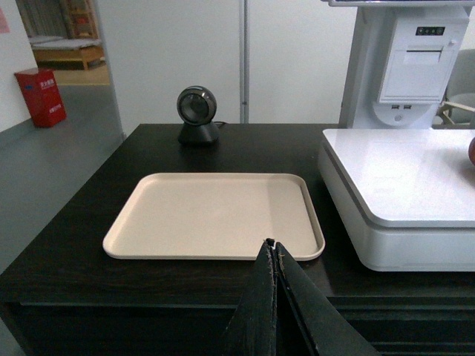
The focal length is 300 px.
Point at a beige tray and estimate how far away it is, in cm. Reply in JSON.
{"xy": [177, 215], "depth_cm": 48.2}
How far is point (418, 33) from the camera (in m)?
0.517
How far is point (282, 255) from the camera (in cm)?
9.1
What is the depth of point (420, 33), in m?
0.517
